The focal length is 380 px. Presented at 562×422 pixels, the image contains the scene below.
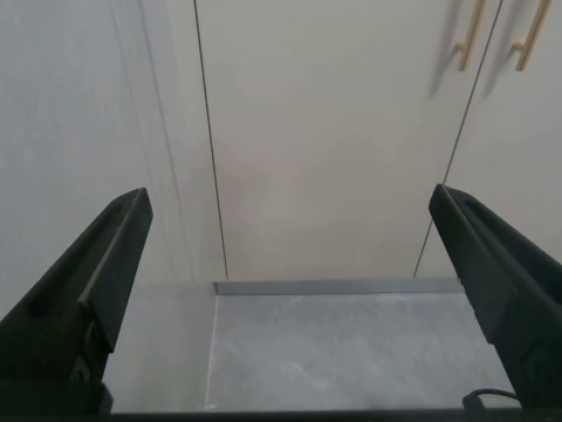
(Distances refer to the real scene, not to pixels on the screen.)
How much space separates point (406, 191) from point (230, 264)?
0.353 metres

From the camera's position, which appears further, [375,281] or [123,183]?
[375,281]

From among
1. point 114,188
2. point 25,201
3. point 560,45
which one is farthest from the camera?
point 560,45

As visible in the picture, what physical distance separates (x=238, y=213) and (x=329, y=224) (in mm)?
168

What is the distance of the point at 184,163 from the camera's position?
20.63 inches

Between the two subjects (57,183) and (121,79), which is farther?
(121,79)

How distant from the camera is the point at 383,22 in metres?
0.497

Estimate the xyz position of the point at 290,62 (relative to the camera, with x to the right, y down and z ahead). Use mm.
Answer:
(12, -199, 514)

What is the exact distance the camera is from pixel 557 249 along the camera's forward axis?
2.569ft

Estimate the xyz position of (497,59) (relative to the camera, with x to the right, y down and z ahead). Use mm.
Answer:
(302, -212, 543)

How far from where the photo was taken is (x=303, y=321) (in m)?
0.830

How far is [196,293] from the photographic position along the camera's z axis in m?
0.630

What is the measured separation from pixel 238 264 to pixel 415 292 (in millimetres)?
422

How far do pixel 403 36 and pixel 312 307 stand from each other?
0.573 meters

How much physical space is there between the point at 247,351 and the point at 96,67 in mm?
648

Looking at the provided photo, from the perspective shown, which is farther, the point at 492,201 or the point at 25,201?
the point at 492,201

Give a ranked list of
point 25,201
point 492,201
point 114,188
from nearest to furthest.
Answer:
point 25,201 < point 114,188 < point 492,201

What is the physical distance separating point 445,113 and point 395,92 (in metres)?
0.092

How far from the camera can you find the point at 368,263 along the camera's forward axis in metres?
0.771

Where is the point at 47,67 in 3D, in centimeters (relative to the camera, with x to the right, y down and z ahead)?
(-12.8, -7.8, 20.1)

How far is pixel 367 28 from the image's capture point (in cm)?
49.8

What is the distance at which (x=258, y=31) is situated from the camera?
1.588ft

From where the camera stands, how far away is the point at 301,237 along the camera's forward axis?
2.328ft
